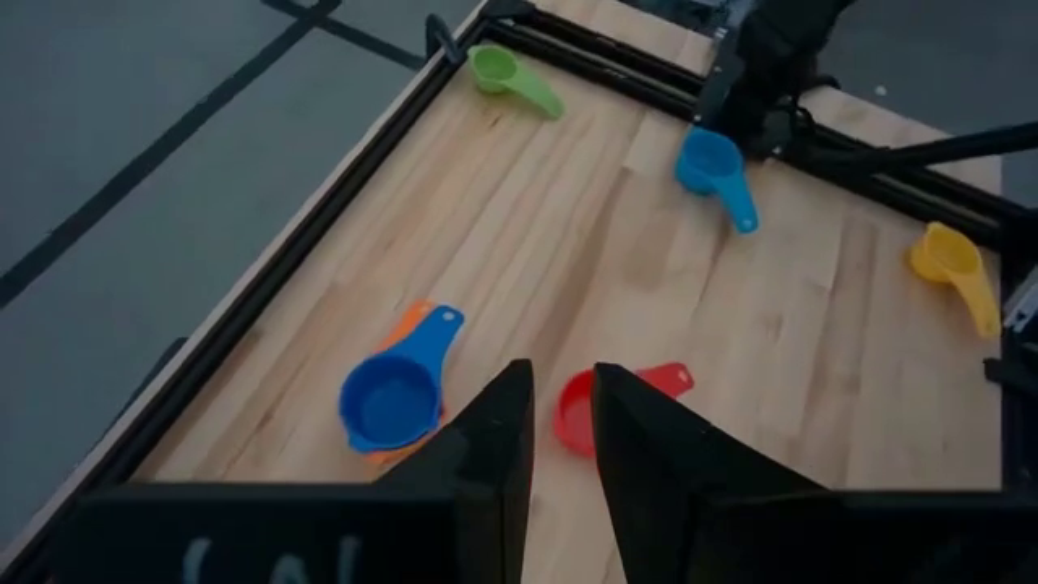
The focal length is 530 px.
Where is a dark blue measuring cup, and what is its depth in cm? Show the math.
Location: (707, 169)
Opposite edges: (682, 143), (751, 200)
Size in pixels = √((751 − 682)² + (200 − 143)²) = 89 px
Real size ≈ 10.5 cm
Depth = focal length × real size / size in pixels = 530 × 10.5 / 89 = 62.5 cm
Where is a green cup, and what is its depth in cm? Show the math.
Location: (503, 73)
Opposite edges: (468, 60), (556, 94)
Size in pixels = √((556 − 468)² + (94 − 60)²) = 94 px
Real size ≈ 11.7 cm
Depth = focal length × real size / size in pixels = 530 × 11.7 / 94 = 66.0 cm
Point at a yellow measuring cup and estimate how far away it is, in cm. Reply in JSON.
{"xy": [946, 260], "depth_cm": 60.4}
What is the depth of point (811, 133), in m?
0.680
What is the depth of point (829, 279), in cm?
60.6
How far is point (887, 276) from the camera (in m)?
0.619
